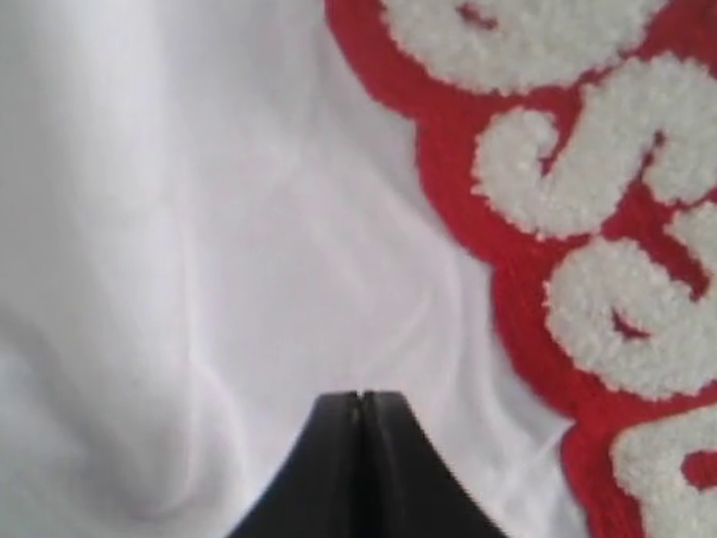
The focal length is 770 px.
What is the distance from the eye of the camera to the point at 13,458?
17.3 centimetres

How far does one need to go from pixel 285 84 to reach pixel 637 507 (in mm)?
124

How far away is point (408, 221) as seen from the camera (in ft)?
0.527

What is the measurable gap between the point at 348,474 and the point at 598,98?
98 millimetres

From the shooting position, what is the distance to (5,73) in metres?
0.150

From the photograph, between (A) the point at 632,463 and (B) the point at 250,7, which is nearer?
(B) the point at 250,7

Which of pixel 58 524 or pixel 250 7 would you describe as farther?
pixel 58 524

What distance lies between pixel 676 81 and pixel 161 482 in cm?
13.8

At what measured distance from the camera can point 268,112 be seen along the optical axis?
15.3cm

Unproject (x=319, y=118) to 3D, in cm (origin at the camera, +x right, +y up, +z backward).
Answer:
(-0.8, 3.0, -15.4)

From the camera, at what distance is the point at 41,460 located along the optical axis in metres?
0.174

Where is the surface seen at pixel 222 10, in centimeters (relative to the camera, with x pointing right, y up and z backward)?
(-2.6, 5.0, -14.7)

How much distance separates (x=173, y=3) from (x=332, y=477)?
0.099 metres

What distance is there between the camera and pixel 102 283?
0.535 feet

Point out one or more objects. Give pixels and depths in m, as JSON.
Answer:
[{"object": "lettering", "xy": [606, 210], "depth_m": 0.161}, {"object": "shirt", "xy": [91, 139], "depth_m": 0.154}]

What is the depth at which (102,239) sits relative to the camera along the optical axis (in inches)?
6.33

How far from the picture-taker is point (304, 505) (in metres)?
0.084
